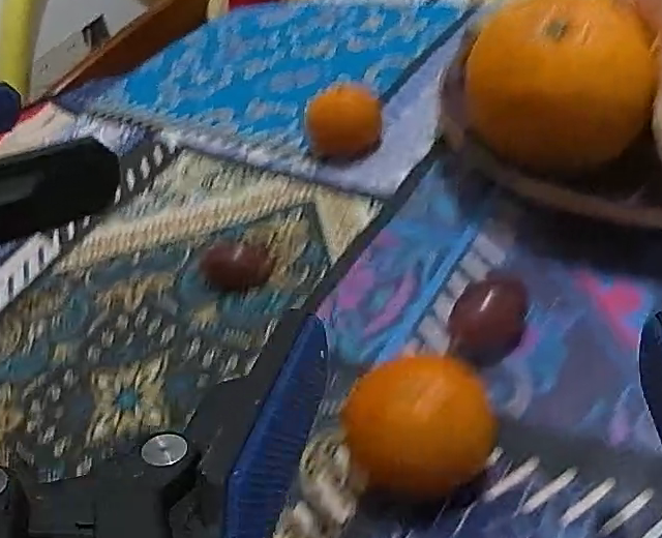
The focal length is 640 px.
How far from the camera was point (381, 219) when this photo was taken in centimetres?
23.9

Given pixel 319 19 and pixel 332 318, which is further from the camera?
pixel 319 19

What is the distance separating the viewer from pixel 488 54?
0.652 ft

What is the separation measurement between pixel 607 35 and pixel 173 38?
0.677 meters

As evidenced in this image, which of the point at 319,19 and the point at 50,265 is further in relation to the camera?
the point at 319,19

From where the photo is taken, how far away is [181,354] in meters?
0.212

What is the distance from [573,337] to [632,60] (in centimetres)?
9.0

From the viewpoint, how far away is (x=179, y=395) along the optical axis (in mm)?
198

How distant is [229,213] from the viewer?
26.5cm

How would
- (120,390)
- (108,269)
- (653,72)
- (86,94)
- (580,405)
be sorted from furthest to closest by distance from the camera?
(86,94) → (108,269) → (120,390) → (653,72) → (580,405)

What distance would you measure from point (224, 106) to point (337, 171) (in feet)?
0.330

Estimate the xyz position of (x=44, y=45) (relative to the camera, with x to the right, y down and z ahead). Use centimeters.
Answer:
(-63.6, -44.0, 121.9)

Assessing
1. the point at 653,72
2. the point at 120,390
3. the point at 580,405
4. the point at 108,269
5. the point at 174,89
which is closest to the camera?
the point at 580,405

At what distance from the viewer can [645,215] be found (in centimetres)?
17.5

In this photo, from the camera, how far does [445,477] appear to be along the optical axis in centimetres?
14.0

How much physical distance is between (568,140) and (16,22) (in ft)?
4.087

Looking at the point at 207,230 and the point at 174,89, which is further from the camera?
the point at 174,89

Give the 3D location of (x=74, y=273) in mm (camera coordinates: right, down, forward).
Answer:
(-110, 5, 258)

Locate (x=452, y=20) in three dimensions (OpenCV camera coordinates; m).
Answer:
(0.068, -0.145, 0.351)

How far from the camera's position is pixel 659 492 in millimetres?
137

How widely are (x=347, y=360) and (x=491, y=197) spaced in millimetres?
86

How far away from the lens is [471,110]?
0.690 feet

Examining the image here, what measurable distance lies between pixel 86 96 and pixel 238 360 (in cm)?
50.9
